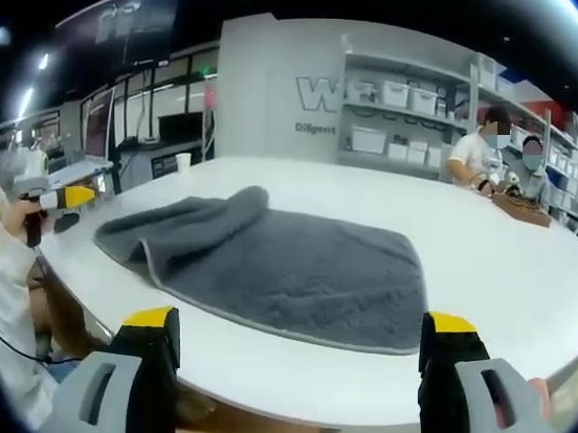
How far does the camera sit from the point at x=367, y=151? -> 2.32 metres
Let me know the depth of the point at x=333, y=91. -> 2.46 metres
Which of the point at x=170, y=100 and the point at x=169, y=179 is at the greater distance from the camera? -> the point at x=170, y=100
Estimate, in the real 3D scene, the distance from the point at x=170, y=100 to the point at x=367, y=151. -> 3.57 metres
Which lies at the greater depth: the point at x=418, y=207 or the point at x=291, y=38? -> the point at x=291, y=38
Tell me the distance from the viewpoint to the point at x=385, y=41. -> 2.00 metres
